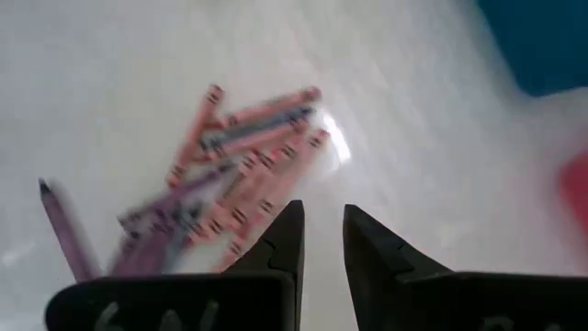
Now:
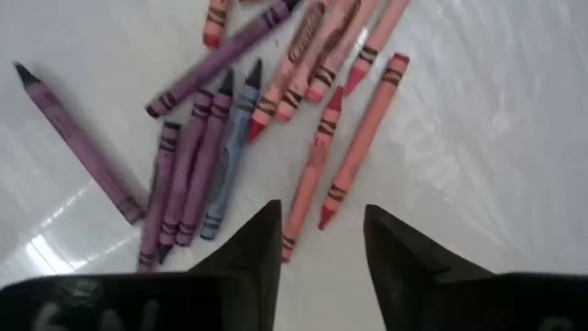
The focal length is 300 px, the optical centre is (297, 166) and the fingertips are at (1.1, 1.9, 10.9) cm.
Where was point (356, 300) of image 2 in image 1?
out of view
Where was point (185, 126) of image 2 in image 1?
[142, 235]
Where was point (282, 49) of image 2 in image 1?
[214, 195]
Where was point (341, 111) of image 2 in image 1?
[247, 239]
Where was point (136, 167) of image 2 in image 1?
[100, 256]
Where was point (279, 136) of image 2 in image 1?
[204, 250]
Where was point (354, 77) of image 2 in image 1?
[256, 219]
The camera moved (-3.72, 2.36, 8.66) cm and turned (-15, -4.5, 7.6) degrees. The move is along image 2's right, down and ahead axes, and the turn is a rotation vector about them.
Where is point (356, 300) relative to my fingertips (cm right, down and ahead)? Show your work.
In image 1: out of view, so can't triangulate
Estimated depth: about 15.7 cm
Right of the camera = (x - centre x) * depth / focal length = (356 - 297) * 15.7 / 300 = 3.1 cm
Down from the camera = (y - centre y) * depth / focal length = (300 - 166) * 15.7 / 300 = 7.0 cm
Offset = (right, down, depth) - fingertips = (3.1, 7.0, 15.7) - (1.1, 1.9, 10.9) = (2.0, 5.1, 4.8) cm
Between the fingers? no
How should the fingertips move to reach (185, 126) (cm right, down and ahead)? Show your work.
In image 1: (142, 235)
Lens distortion: small
With the camera's turn undone = (142, 235) rotated by (15, 4.5, -7.6) degrees = (180, 171)
Parallax in y = 171 - 126 = 45 px
Pixels from centre = 171 - 166 = 5 px
Depth = (focal length * move down - pixels from centre * move ahead) / parallax = (300 * 2.36 - 5 * 8.66) / 45 = (708 - 43.3) / 45 = 664.7 / 45 = 14.8 cm
Right of the camera = (x - centre x) * depth / focal length = (185 - 297) * 14.8 / 300 = -5.5 cm
Down from the camera = (y - centre y) * depth / focal length = (126 - 166) * 14.8 / 300 = -2.0 cm
Offset = (right, down, depth) - fingertips = (-5.5, -2.0, 14.8) - (1.1, 1.9, 10.9) = (-6.6, -3.9, 3.9) cm
Between the fingers? no
